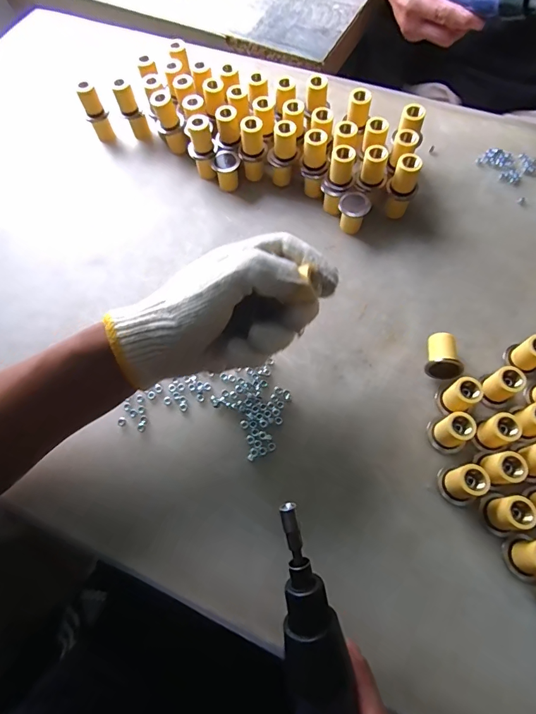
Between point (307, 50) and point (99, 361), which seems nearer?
point (99, 361)

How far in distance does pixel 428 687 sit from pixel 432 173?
18.16 inches

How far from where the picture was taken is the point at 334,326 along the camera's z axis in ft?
1.248

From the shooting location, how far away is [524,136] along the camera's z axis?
46.5 cm

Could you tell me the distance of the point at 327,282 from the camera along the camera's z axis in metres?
0.274

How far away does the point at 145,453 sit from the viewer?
33.6 centimetres

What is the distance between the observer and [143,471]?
13.07 inches

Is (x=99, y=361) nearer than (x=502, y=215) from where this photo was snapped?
Yes

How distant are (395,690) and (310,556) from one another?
9.8cm

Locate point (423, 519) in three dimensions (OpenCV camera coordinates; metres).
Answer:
(0.119, 0.124, 0.309)

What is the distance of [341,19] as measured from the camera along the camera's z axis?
1.892ft

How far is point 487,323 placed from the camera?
1.222 ft

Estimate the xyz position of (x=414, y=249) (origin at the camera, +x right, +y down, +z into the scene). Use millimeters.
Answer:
(150, -110, 412)

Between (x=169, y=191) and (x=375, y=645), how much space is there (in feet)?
1.537

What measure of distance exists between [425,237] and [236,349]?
25.8cm

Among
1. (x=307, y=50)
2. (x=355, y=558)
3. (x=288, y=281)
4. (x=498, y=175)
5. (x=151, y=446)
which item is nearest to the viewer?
(x=288, y=281)

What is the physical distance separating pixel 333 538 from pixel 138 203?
1.290ft

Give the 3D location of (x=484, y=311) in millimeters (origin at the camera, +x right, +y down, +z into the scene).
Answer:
(202, -43, 378)

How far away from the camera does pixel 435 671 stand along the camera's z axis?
278 millimetres

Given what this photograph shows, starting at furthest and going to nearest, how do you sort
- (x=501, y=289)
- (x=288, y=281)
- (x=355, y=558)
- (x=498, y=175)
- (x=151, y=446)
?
(x=498, y=175), (x=501, y=289), (x=151, y=446), (x=355, y=558), (x=288, y=281)

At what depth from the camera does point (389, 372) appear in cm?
36.1

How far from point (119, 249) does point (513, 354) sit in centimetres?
39.6

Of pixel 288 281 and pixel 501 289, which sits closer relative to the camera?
pixel 288 281
